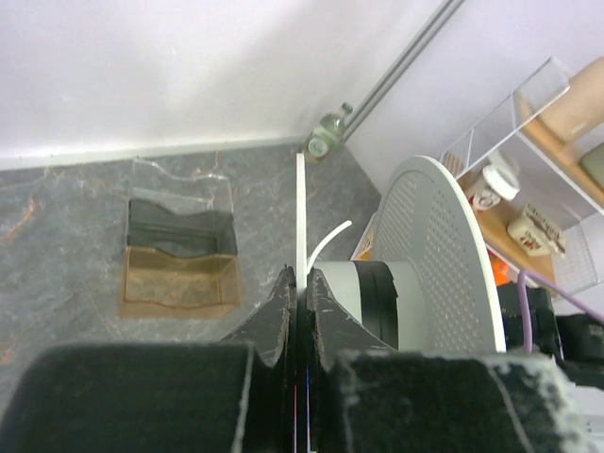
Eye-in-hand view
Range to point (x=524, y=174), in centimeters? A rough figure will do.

75cm

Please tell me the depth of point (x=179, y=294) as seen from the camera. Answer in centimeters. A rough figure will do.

56cm

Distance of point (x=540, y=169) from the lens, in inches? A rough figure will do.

29in

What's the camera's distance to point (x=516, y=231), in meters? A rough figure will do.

0.68m

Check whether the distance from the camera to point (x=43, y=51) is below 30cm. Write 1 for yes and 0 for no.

0

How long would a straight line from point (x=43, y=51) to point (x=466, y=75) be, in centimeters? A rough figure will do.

81cm

